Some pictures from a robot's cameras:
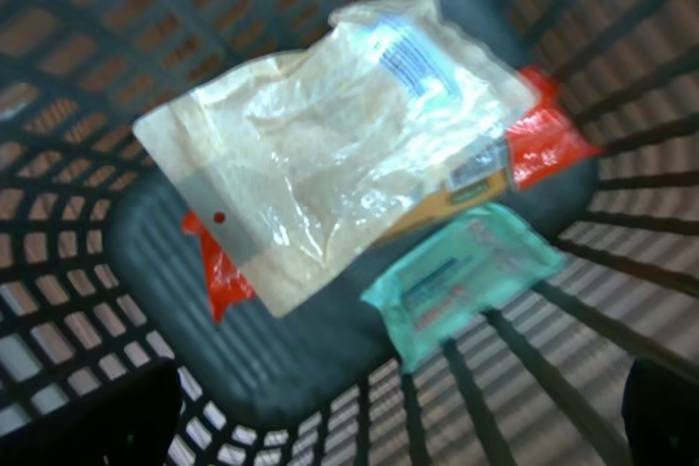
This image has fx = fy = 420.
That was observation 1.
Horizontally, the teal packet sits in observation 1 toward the right.
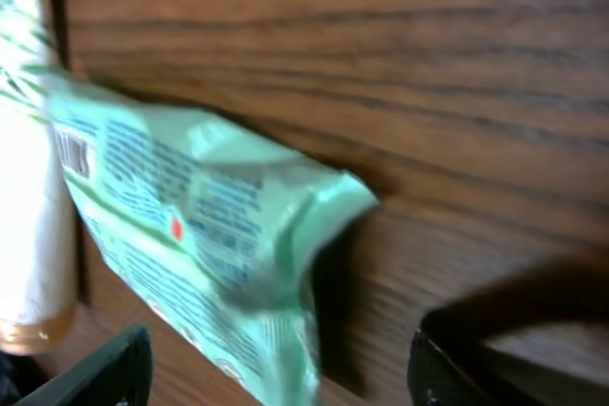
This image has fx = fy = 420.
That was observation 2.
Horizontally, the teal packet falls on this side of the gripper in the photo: left
